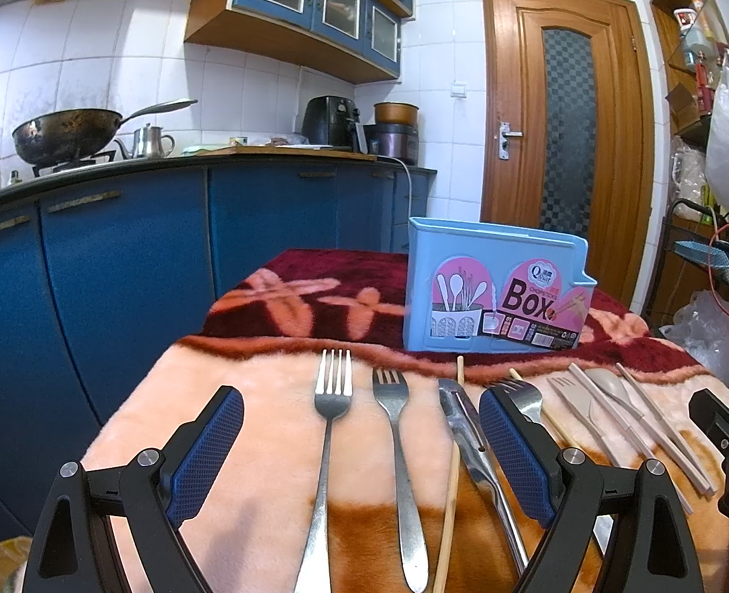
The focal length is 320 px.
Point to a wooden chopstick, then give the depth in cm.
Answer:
(449, 496), 13.2 cm

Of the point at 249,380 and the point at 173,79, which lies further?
the point at 173,79

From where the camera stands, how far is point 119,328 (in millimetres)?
507

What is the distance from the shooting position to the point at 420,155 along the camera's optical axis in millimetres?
1564

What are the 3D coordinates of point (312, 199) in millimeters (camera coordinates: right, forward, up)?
(-151, 905, 286)

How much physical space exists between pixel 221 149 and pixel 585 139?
1437 millimetres

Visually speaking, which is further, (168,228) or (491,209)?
(491,209)

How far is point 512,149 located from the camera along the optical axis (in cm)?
123.2

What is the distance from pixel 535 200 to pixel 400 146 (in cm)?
67.6

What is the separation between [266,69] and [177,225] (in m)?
1.006

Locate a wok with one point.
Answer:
[65, 133]

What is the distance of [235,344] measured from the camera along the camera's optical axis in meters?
0.257

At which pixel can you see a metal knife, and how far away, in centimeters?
(467, 434), 16.5 centimeters

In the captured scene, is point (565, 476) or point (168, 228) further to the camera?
point (168, 228)

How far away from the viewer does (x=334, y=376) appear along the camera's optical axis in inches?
8.76

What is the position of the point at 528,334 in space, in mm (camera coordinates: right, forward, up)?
(148, 262, -34)

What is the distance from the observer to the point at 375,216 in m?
1.220

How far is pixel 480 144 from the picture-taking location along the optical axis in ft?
4.526

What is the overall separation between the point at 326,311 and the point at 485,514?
247 millimetres

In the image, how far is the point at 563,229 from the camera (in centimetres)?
124.9
